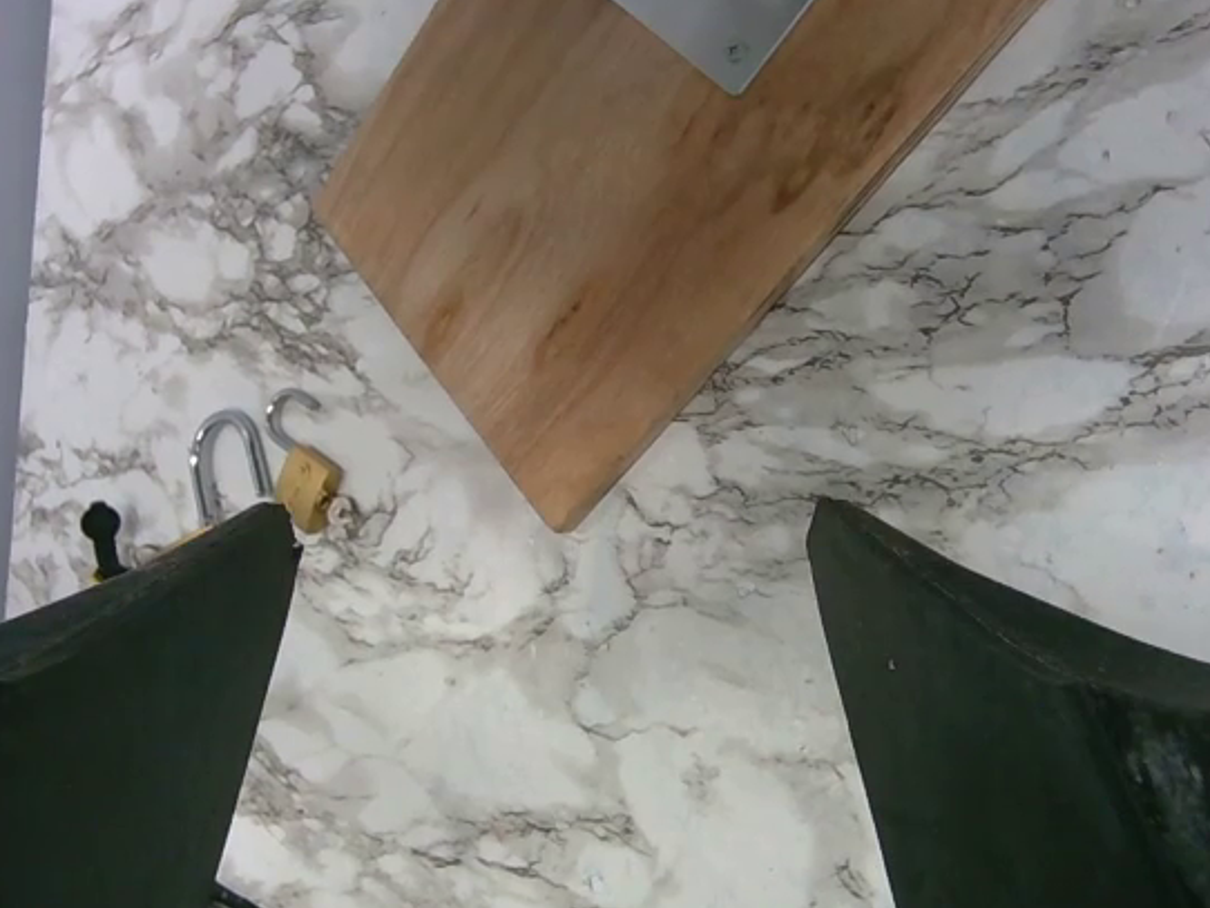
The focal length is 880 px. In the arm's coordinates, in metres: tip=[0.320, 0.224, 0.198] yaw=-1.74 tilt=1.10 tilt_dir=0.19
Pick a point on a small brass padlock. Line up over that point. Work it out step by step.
Small brass padlock: at (309, 480)
Where the gripper would land: (868, 515)
Gap right in the image ≈ -0.275 m
Gap up in the image ≈ 0.019 m
Image right, in the arm's axes = (cos(yaw), sin(yaw)) = (cos(-1.74), sin(-1.74)) = (-0.168, -0.986)
Image up, in the arm's axes = (-sin(yaw), cos(yaw)) = (0.986, -0.168)
Move = gap right × image right + gap up × image up = -0.275 × (-0.168, -0.986) + 0.019 × (0.986, -0.168) = (0.065, 0.268) m
Target = tip + move = (0.320, 0.224) + (0.065, 0.268) = (0.385, 0.492) m
Length of the move = √(0.065² + 0.268²) = 0.276 m
Lined up to begin with (within 0.02 m)? 0.276 ≥ 0.02, so no
